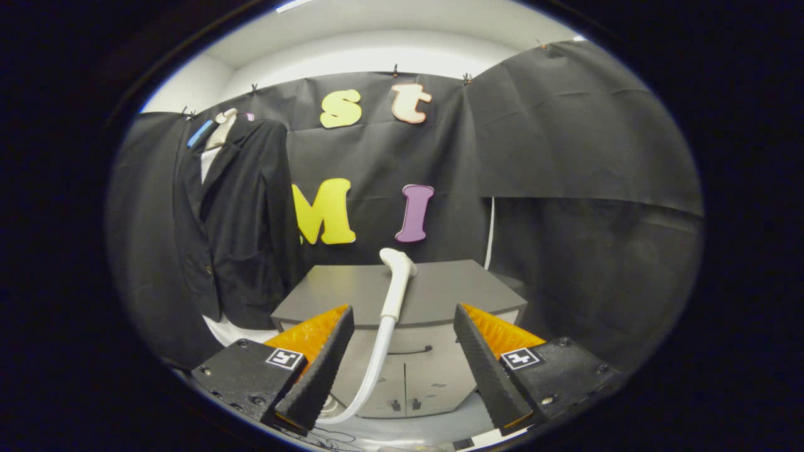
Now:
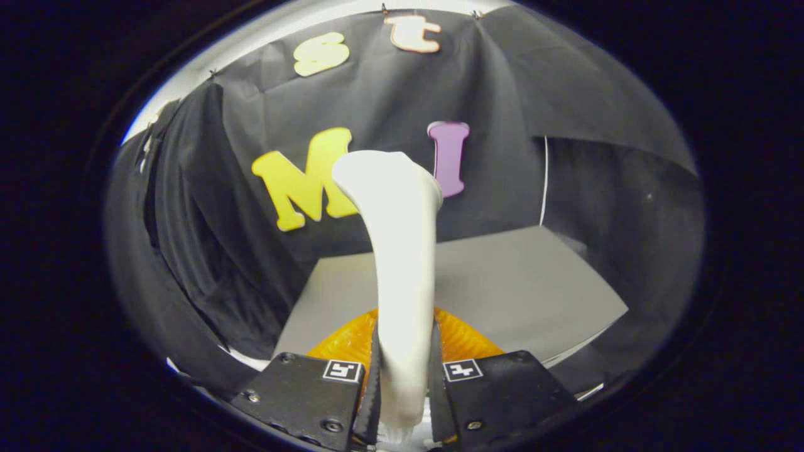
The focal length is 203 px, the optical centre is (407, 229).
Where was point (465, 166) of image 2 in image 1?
[427, 220]
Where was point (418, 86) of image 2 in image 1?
[403, 155]
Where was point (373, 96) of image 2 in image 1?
[370, 159]
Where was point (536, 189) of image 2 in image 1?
[483, 239]
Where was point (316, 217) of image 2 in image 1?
[312, 241]
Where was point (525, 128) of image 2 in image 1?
[477, 190]
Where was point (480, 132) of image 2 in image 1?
[442, 193]
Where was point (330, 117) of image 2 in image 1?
[338, 168]
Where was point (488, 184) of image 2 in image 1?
[444, 234]
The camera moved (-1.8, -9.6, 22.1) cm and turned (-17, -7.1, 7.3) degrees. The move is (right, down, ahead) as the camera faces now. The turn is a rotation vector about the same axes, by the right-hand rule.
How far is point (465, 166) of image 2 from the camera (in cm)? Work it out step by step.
Same point in image 1: (427, 220)
Lens distortion: too large to triangulate
Depth by eye ≈ 65.4 cm
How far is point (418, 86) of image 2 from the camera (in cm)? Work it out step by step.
Same point in image 1: (403, 155)
Lens distortion: too large to triangulate
Depth by eye ≈ 47.9 cm
